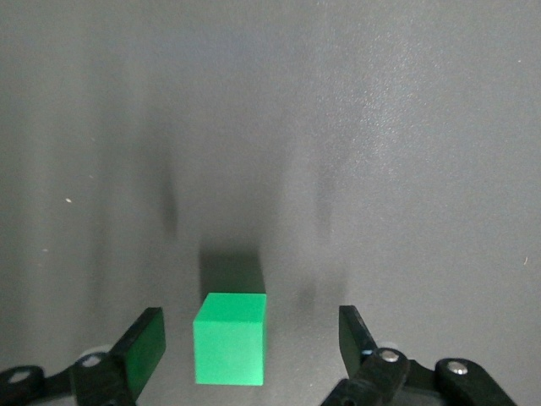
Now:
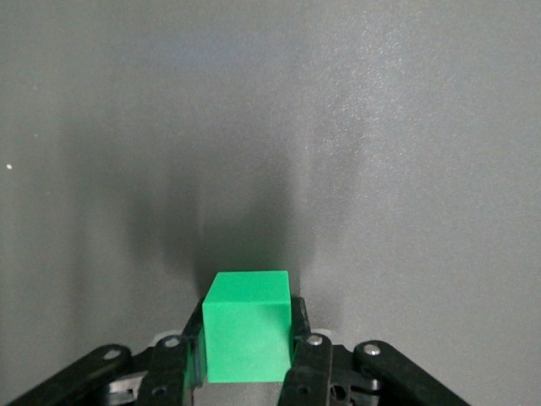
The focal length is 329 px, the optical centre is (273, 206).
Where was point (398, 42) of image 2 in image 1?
[392, 118]
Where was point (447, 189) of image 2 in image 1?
[427, 239]
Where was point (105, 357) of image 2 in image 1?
on the gripper
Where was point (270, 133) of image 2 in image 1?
[282, 186]
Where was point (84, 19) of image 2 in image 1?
[137, 88]
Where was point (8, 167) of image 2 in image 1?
[69, 202]
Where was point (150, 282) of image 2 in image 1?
[178, 300]
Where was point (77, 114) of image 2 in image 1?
[126, 163]
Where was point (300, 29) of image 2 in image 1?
[311, 104]
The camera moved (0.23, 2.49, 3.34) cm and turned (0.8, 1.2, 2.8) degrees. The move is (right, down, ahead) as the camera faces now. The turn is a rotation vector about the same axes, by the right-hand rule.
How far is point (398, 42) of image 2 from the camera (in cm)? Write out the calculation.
Same point in image 1: (392, 118)
Lens distortion: small
Without the rotation = (392, 118) rotated by (-0.8, -1.2, -2.8) degrees = (380, 118)
Parallax in y = 118 - 42 = 76 px
Pixels from centre = 118 - 206 = -88 px
Depth = (focal length × move down - pixels from centre × move ahead) / parallax = (329 × 2.49 - (-88) × 3.34) / 76 = (819.21 - (-293.92)) / 76 = 1113.13 / 76 = 14.6 cm
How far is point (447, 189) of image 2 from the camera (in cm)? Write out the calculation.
Same point in image 1: (427, 239)
Lens distortion: small
Without the rotation = (427, 239) rotated by (-0.8, -1.2, -2.8) degrees = (420, 236)
Parallax in y = 236 - 189 = 47 px
Pixels from centre = 236 - 206 = 30 px
Depth = (focal length × move down - pixels from centre × move ahead) / parallax = (329 × 2.49 - 30 × 3.34) / 47 = (819.21 - 100.2) / 47 = 719.01 / 47 = 15.3 cm
